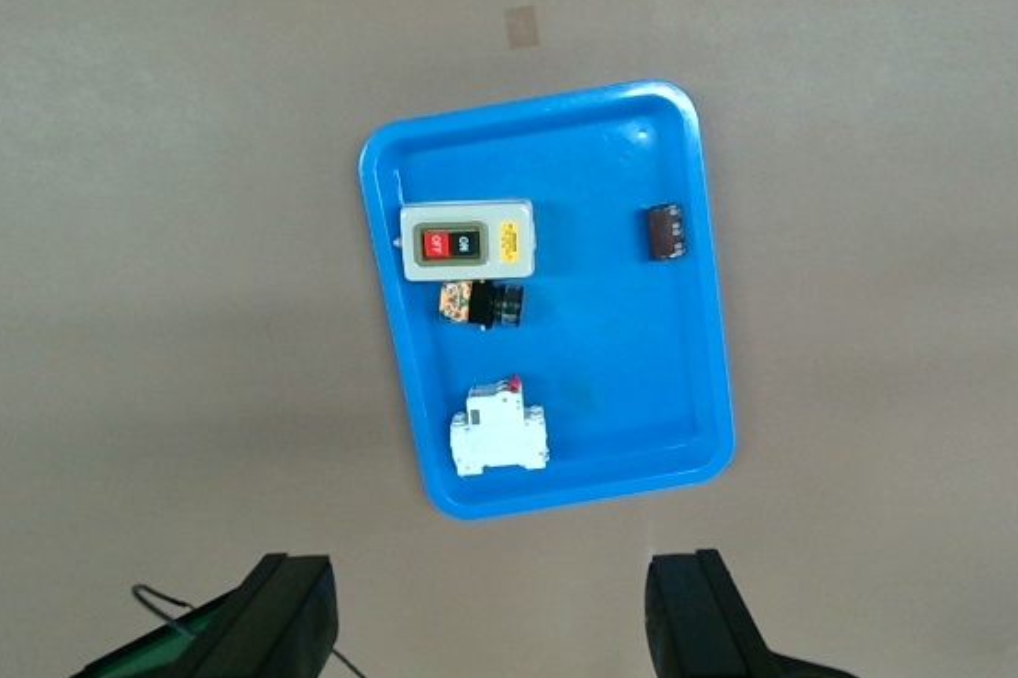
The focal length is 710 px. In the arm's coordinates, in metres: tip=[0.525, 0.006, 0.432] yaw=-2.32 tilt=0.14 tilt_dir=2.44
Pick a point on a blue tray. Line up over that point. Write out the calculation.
Blue tray: at (618, 350)
Going straight down, the gripper lands at: (520, 278)
Gap right in the picture ≈ 0.082 m
Gap up in the picture ≈ -0.063 m
Picture right, in the arm's axes = (cos(yaw), sin(yaw)) = (cos(-2.32), sin(-2.32)) = (-0.681, -0.732)
Picture up, in the arm's axes = (-sin(yaw), cos(yaw)) = (0.732, -0.681)
Move = gap right × picture right + gap up × picture up = 0.082 × (-0.681, -0.732) + (-0.063) × (0.732, -0.681) = (-0.102, -0.017) m
Target = tip + move = (0.525, 0.006) + (-0.102, -0.017) = (0.423, -0.011) m
Distance to move = √((-0.102)² + (-0.017)²) = 0.103 m
Lined up already (within 0.02 m)? 0.103 ≥ 0.02, so no
